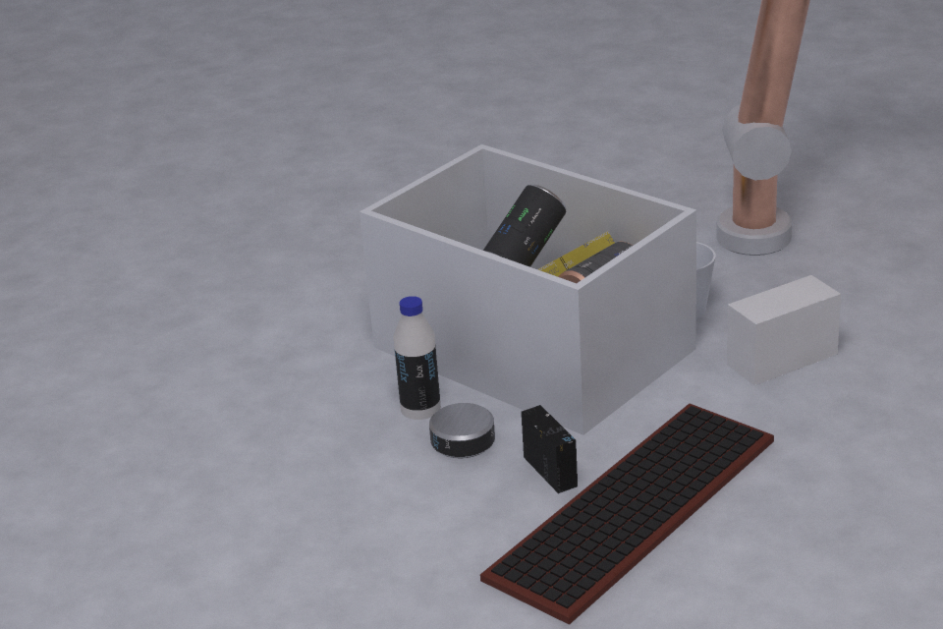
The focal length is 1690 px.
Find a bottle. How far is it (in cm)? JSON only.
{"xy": [416, 362], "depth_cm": 222.1}
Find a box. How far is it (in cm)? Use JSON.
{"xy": [549, 448], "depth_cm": 208.8}
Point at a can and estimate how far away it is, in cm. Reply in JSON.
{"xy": [462, 430], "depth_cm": 217.6}
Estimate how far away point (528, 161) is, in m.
2.425
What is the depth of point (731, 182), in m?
2.816
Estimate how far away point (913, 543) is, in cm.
198.0
